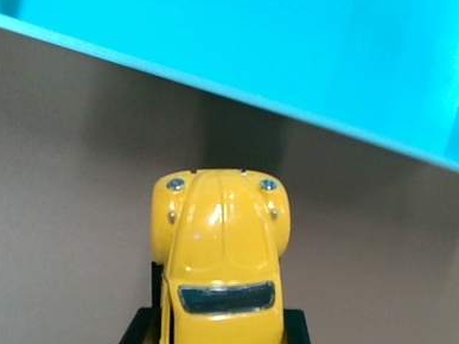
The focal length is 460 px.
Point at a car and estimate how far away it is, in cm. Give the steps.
Location: (220, 224)
Endpoints: (161, 310), (282, 310)
Span in the image = 282 − 161 = 121 px
Real span ≈ 3.9 cm
Depth = focal length × real span ÷ span in the image = 460 × 3.9 ÷ 121 = 14.8 cm
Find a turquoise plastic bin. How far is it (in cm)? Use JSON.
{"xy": [435, 23], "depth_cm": 32.4}
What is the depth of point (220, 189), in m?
0.155
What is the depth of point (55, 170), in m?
0.251
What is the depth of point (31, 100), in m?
0.243
